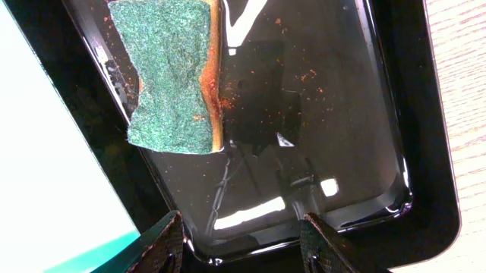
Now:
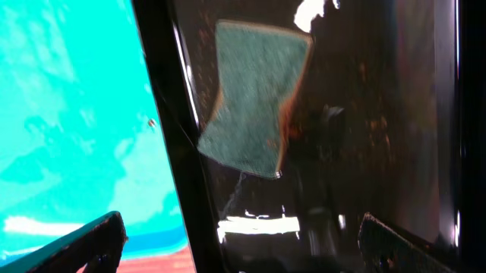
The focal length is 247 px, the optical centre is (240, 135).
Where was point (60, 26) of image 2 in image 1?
out of view
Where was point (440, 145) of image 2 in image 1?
[371, 85]
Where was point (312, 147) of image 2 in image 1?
[249, 114]
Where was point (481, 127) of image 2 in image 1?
[399, 57]
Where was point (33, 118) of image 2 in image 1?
out of view
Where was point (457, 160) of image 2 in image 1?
[389, 96]
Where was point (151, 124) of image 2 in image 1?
hidden
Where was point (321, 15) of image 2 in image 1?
out of view
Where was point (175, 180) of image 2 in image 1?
[109, 178]
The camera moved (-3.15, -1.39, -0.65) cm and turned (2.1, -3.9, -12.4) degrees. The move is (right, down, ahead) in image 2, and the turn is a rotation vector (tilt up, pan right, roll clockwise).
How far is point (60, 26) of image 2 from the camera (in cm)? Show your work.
Same point in image 1: out of view, so can't triangulate
Estimated depth ≈ 19.2 cm
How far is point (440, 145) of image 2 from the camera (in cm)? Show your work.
Same point in image 1: (371, 85)
Lens distortion: small
Without the rotation = (371, 85) rotated by (-2.1, 3.9, 12.4) degrees = (400, 125)
Disparity in x = 400 − 440 = -40 px
Pixels from centre = 400 − 240 = 160 px
Depth = (focal length × move right − pixels from centre × move ahead) / disparity = (247 × (-3.15) − 160 × (-0.65)) / (-40) = (-778.05 − (-104)) / (-40) = -674.05 / (-40) = 16.9 cm
